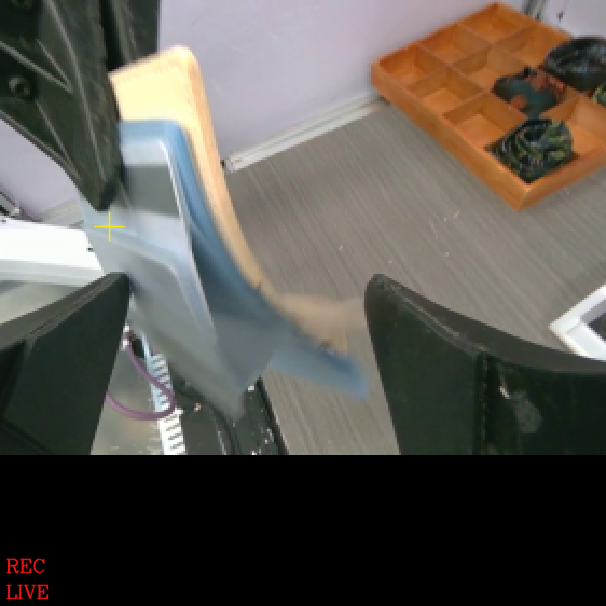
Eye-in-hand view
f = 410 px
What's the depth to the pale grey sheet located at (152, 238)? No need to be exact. 111 mm
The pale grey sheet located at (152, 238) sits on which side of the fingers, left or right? Left
